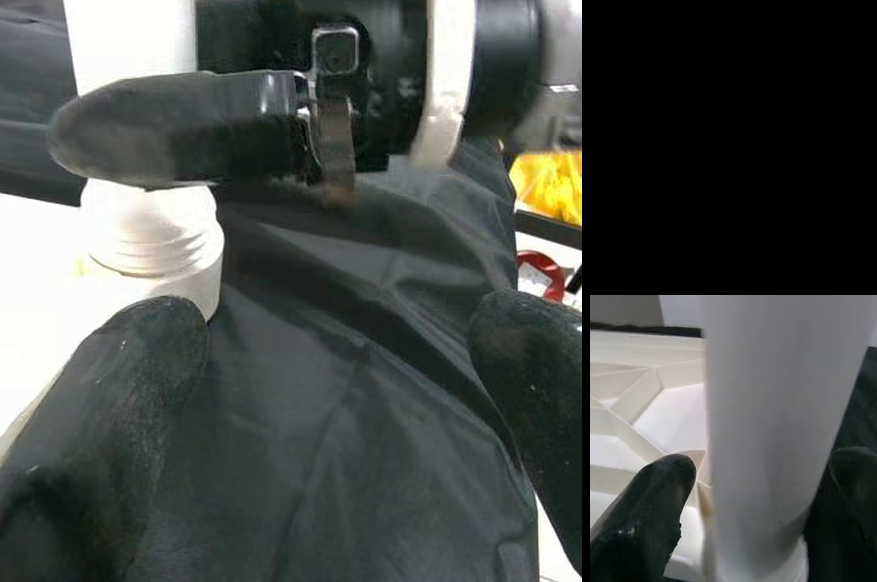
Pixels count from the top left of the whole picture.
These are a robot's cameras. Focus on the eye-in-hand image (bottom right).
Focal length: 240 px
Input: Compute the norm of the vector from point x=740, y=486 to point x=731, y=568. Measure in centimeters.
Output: 6.3 cm
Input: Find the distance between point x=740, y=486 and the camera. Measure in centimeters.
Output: 7.1 cm
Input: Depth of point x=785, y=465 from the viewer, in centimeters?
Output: 7.6 cm
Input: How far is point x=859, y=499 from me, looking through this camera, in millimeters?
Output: 78 mm
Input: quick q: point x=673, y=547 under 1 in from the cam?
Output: no
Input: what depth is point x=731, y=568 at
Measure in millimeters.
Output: 113 mm
